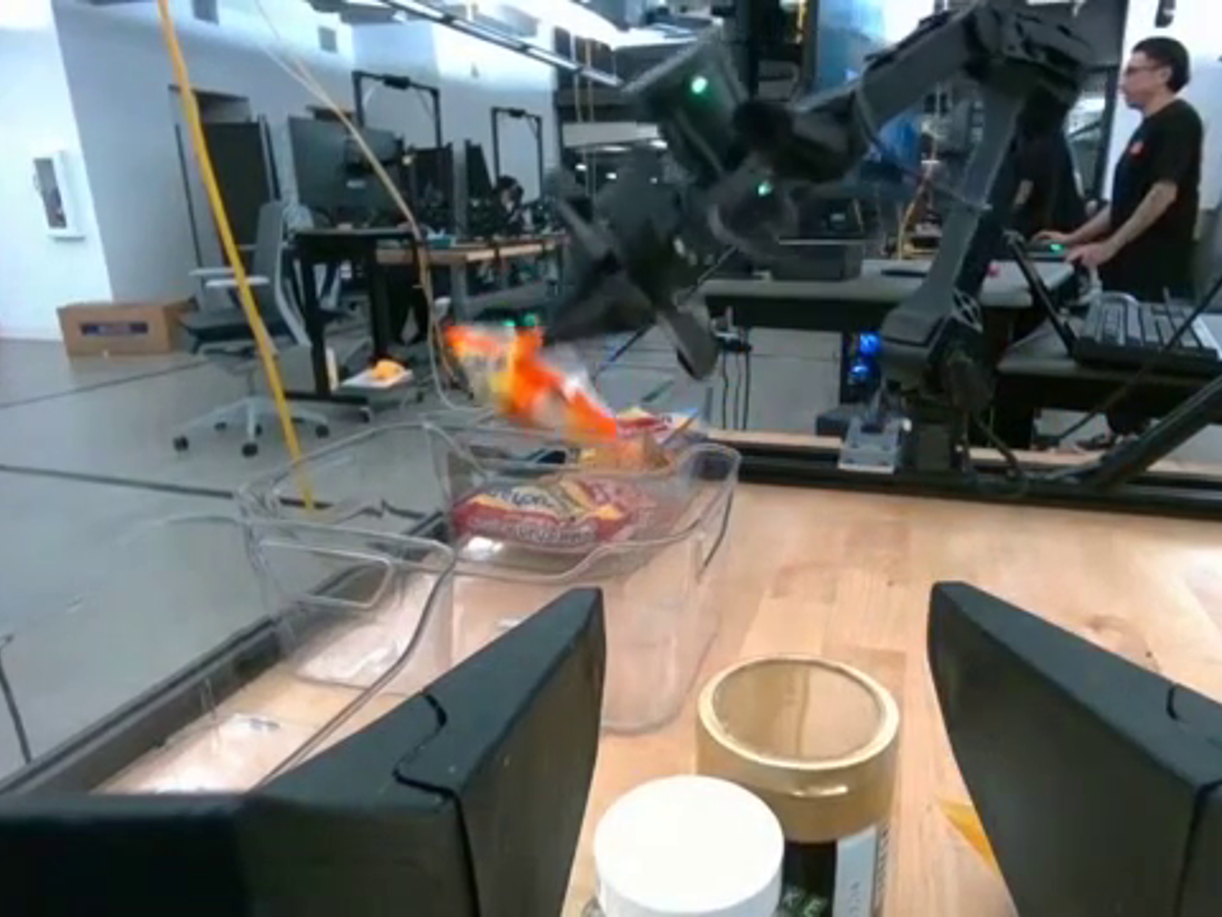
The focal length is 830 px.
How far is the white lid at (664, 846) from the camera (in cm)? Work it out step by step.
True size ≈ 4.3 cm
Edge pixels: (594, 846), (782, 846)
Apparent size = 782 - 594 = 188 px
Depth = focal length * true size / apparent size = 830 * 4.3 / 188 = 19.0 cm
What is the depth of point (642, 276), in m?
0.552
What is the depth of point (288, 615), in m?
0.486
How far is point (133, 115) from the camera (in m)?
5.400
